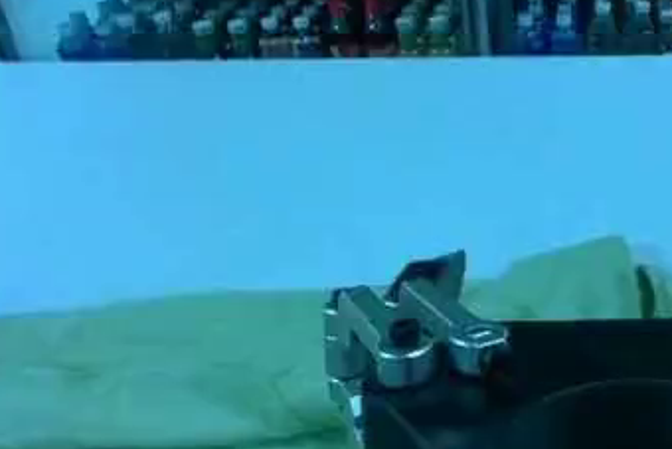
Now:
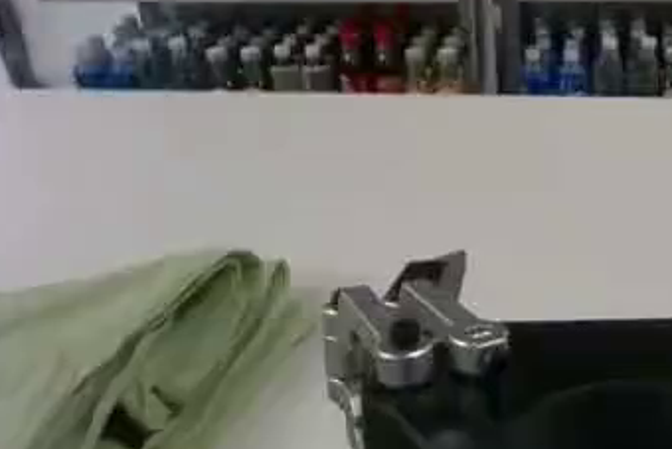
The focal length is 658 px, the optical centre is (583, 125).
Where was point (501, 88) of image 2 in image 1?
[494, 55]
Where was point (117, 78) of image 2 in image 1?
[103, 54]
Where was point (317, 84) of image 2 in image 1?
[306, 54]
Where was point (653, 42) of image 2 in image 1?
[647, 5]
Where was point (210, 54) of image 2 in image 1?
[196, 28]
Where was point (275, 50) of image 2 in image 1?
[263, 22]
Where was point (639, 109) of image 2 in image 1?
[637, 71]
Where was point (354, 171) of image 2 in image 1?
[344, 140]
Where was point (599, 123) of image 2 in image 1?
[594, 86]
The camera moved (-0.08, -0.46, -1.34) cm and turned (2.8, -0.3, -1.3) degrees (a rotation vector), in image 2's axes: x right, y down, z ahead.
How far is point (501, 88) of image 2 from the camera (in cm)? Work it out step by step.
In image 1: (494, 55)
Lens distortion: small
Corrected for the turn = (494, 55) rotated by (-2.8, 0.3, 1.3) degrees = (499, 85)
Parallax in y = 85 - 88 = -3 px, too small to triangulate
Depth ~ 138.2 cm
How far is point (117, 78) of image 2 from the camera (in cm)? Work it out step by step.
In image 1: (103, 54)
Lens distortion: too large to triangulate
Depth ~ 141.2 cm
